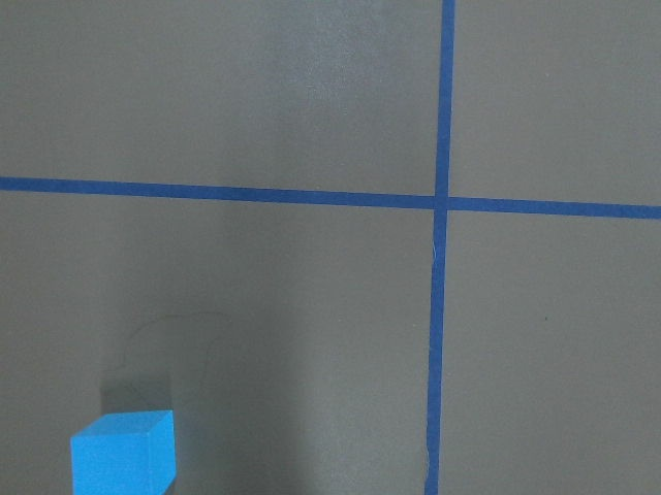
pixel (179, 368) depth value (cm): 35.6
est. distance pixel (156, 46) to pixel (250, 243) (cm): 16.8
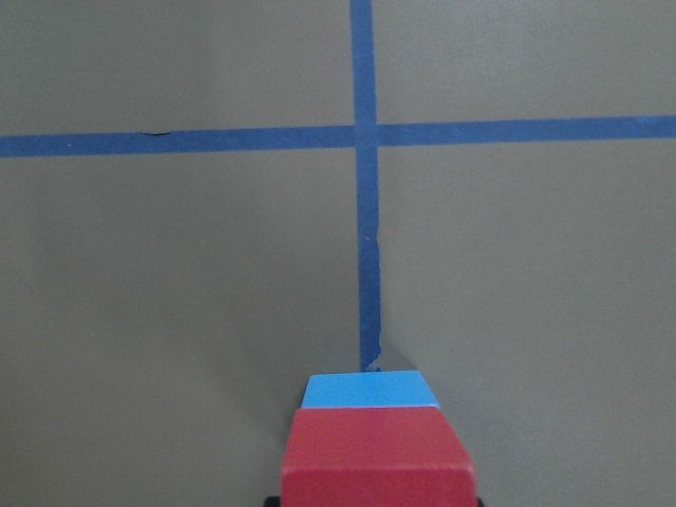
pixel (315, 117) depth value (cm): 22.4
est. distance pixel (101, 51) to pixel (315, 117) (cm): 10.4
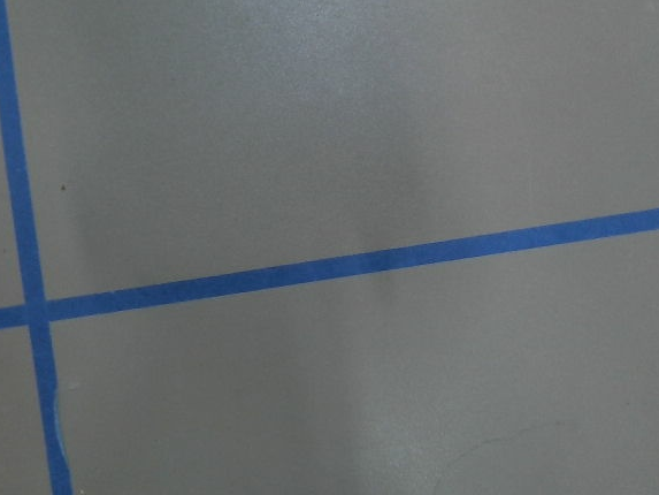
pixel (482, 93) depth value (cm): 26.2
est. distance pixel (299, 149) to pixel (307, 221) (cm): 3.6
